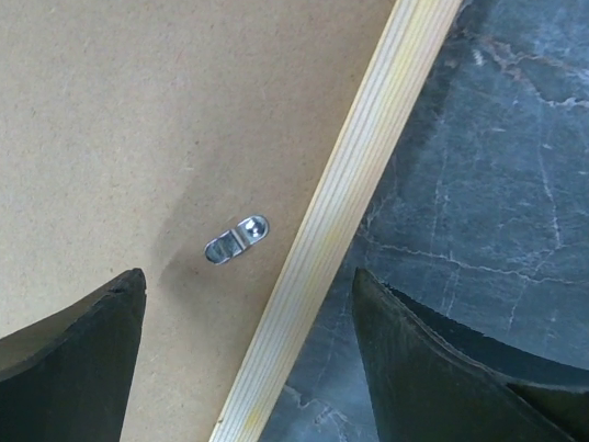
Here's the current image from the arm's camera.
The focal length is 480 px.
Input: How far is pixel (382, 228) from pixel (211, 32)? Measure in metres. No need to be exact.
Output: My estimate is 0.08 metres.
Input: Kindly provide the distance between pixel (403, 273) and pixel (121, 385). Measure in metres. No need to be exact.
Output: roughly 0.09 metres
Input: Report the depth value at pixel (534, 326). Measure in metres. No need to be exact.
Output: The depth is 0.15 metres.
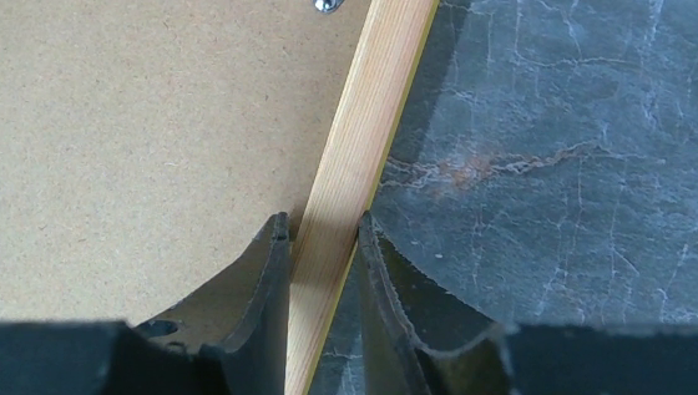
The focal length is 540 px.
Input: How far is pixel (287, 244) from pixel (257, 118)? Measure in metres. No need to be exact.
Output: My estimate is 0.06 metres.
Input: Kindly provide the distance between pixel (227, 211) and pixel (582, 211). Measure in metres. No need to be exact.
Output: roughly 0.10 metres
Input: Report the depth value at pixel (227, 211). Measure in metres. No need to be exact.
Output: The depth is 0.17 metres.
